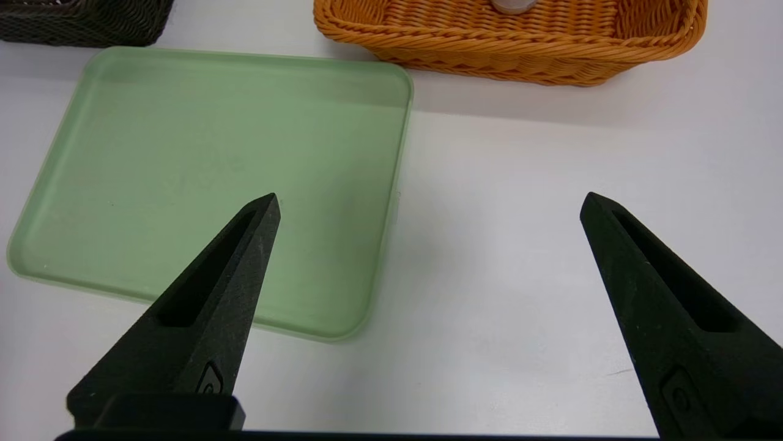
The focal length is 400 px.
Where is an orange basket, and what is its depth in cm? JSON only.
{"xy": [572, 41], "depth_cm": 29.0}
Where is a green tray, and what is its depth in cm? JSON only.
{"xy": [199, 130], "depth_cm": 41.6}
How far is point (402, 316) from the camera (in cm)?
33.5
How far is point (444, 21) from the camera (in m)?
0.40
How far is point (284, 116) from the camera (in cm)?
40.7
